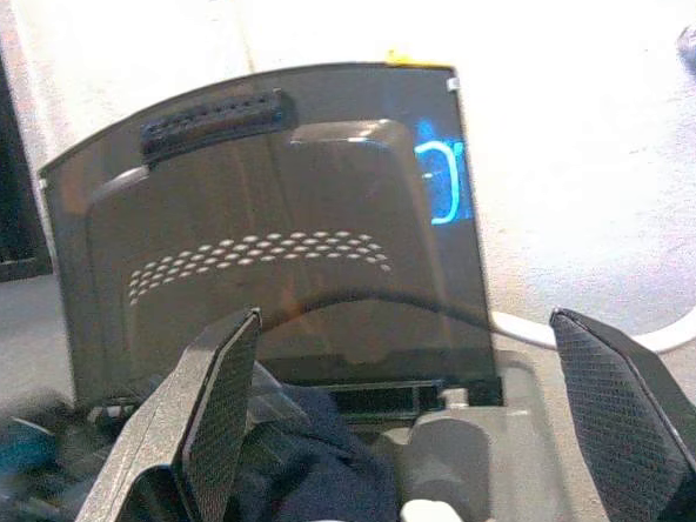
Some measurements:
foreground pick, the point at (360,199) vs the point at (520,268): The point at (360,199).
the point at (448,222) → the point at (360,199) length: 7.7 centimeters.
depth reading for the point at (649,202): 50.7 centimeters.
